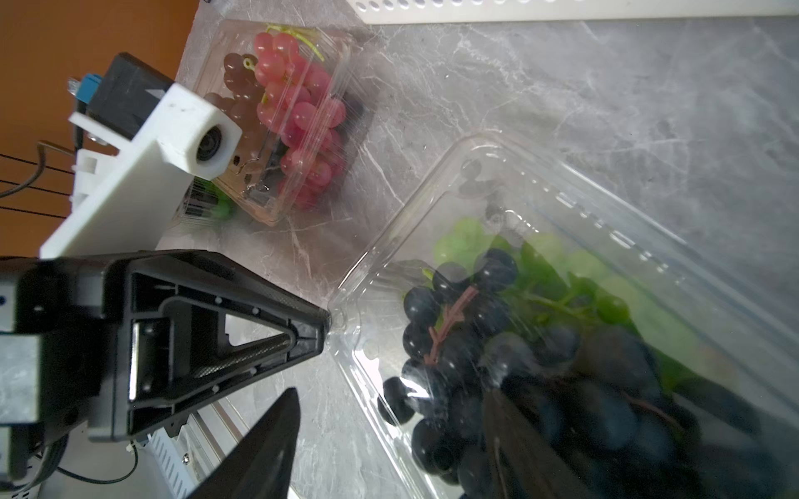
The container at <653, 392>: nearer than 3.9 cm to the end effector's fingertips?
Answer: no
